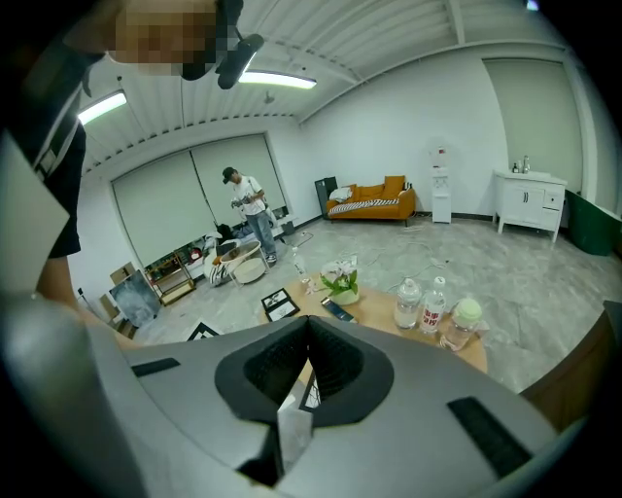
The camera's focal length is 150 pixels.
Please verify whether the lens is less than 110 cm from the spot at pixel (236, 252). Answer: no
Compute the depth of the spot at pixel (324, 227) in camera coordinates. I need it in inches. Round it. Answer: 130
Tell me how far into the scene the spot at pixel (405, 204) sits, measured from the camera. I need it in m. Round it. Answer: 2.12
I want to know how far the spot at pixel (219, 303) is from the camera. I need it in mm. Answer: 1698
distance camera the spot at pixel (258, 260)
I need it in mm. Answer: 2115
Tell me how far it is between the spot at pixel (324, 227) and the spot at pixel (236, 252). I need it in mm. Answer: 1915
